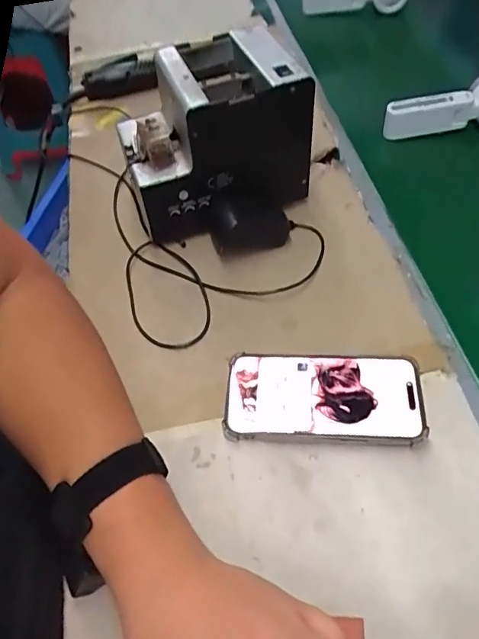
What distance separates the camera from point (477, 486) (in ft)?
1.25

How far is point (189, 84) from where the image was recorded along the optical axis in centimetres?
48.2

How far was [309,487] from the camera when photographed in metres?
0.39

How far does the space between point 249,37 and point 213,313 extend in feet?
0.93

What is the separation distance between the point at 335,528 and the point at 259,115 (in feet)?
1.21

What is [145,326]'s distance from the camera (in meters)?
0.50

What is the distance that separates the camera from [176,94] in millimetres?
490

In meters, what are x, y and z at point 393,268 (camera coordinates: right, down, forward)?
(0.156, -0.052, 0.514)

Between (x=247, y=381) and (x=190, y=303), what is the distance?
11.4 cm

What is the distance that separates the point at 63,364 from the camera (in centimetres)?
33.1

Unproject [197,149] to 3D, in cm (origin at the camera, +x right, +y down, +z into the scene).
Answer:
(-3.9, -16.1, 48.0)

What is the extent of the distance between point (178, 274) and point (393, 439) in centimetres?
27.4

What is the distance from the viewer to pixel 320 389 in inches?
17.00

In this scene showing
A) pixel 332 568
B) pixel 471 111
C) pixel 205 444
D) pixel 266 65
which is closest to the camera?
pixel 332 568

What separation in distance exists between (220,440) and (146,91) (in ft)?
1.71

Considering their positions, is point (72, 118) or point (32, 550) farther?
point (72, 118)

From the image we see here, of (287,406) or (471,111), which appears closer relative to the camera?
(287,406)

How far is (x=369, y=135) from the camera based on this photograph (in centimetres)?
73.2

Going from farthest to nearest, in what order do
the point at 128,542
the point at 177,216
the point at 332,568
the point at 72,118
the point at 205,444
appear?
the point at 72,118, the point at 177,216, the point at 205,444, the point at 332,568, the point at 128,542

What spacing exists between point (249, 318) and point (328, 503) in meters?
0.19

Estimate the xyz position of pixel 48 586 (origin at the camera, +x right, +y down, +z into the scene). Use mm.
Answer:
(-159, 221, 422)

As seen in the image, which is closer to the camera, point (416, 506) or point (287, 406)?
point (416, 506)

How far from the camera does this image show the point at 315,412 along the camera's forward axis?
0.42 meters
